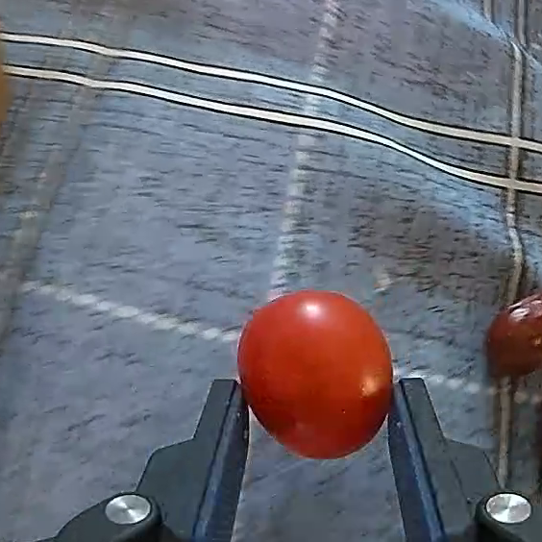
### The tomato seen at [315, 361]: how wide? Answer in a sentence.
The real width of the tomato seen at [315, 361] is roughly 3.0cm.

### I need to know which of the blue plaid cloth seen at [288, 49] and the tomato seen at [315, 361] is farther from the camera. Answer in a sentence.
When the blue plaid cloth seen at [288, 49] and the tomato seen at [315, 361] are compared by camera distance, the farther is the blue plaid cloth.

